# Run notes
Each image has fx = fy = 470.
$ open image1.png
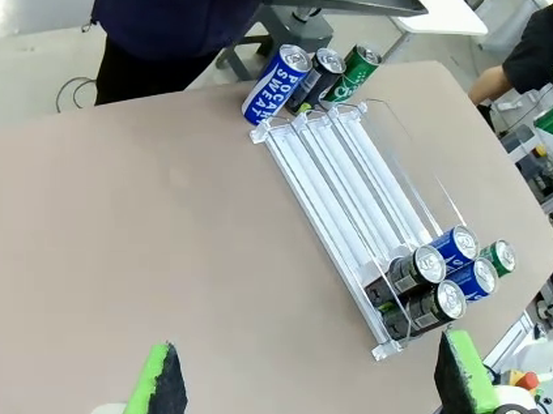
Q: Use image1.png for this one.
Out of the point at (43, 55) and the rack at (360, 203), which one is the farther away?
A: The point at (43, 55)
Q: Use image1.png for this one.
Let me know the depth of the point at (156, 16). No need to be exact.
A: About 0.73 m
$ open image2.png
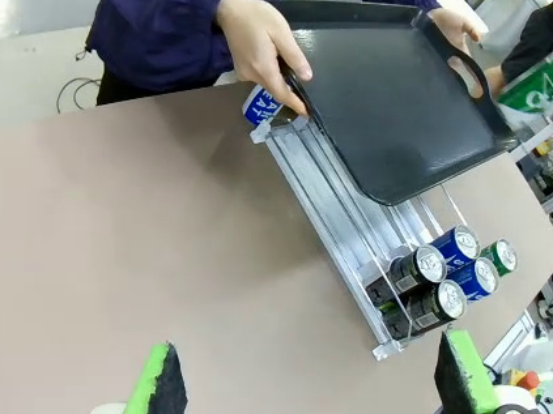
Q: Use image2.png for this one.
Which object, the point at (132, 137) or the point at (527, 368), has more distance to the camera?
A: The point at (527, 368)
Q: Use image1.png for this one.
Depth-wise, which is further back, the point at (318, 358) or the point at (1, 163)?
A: The point at (318, 358)
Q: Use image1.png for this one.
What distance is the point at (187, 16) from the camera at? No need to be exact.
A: About 0.74 m
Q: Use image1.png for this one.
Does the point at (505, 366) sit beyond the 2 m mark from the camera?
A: No
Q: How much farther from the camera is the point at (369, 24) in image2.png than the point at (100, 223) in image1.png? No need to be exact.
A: 0.14 m
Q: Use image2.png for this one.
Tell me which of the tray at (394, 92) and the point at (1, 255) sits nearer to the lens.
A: The point at (1, 255)
